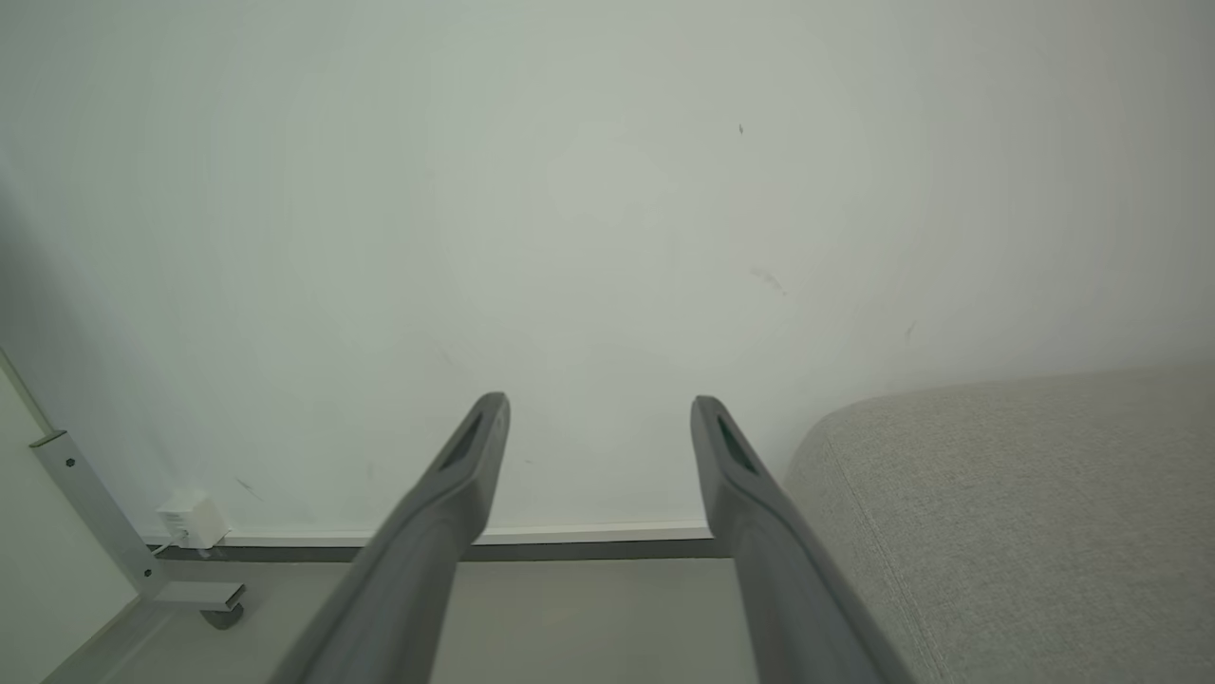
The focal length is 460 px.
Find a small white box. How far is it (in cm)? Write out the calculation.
Position in the image: (192, 519)
Opposite edges: (176, 494), (211, 548)
Size in the image = sqrt((211 - 176)^2 + (548 - 494)^2) = 64 px
Actual size: about 12.1 cm
Depth = focal length * actual size / size in the image = 460 * 12.1 / 64 = 87.0 cm
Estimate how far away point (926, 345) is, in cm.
54.4
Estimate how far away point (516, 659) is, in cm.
63.5
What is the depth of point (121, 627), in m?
0.716
